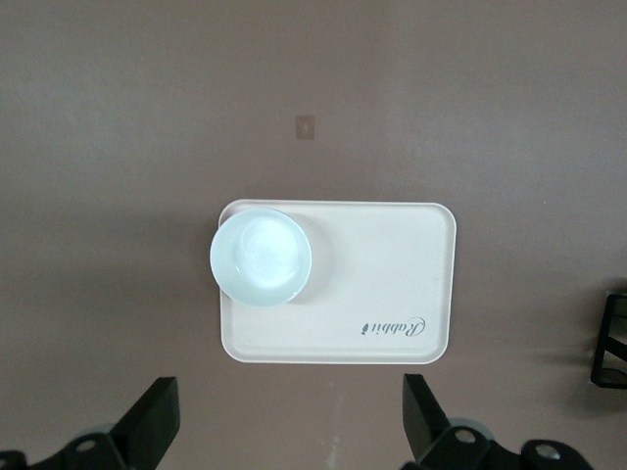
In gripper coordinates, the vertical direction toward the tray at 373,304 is down.
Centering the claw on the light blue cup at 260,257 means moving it 6 cm to the left and 1 cm up.
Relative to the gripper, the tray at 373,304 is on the right.
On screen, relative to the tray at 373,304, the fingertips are lower.
